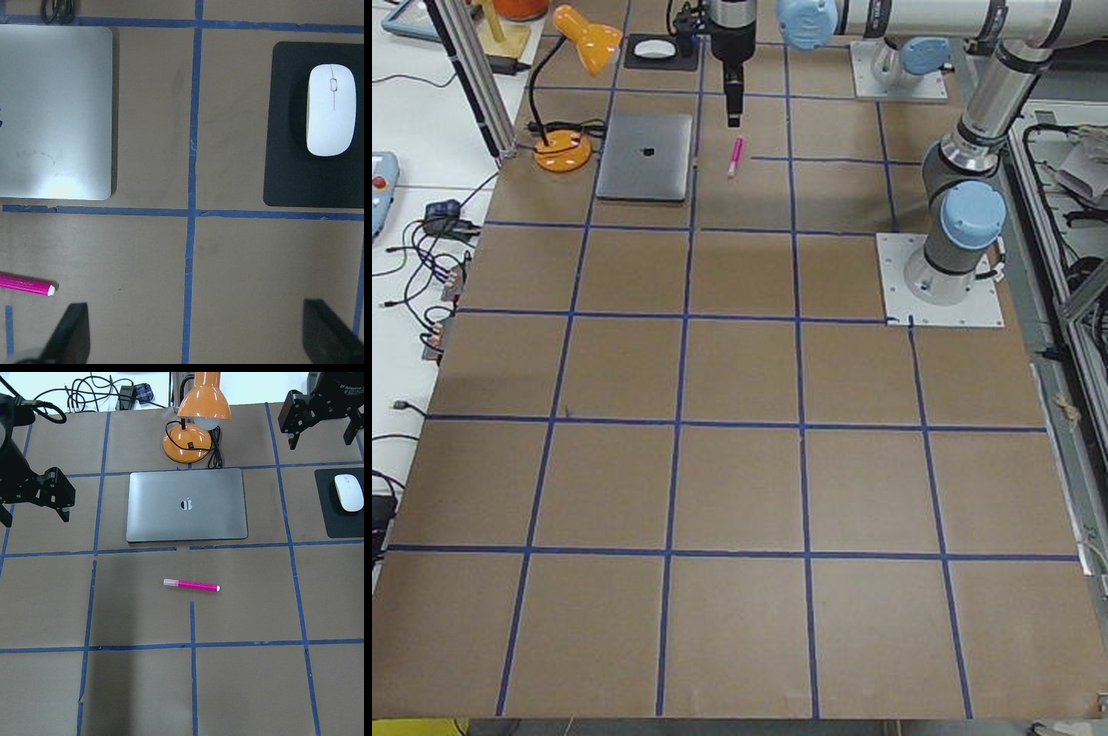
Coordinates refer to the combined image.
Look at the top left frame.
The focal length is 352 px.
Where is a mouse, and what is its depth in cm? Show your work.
Pixel: (332, 111)
Edge pixels: (331, 64), (331, 155)
Apparent size = 155 - 64 = 91 px
True size ~ 11.0 cm
Distance from the camera = focal length * true size / apparent size = 352 * 11.0 / 91 = 42.5 cm
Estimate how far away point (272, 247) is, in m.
0.469
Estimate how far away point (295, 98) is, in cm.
44.1
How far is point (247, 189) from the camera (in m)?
0.457
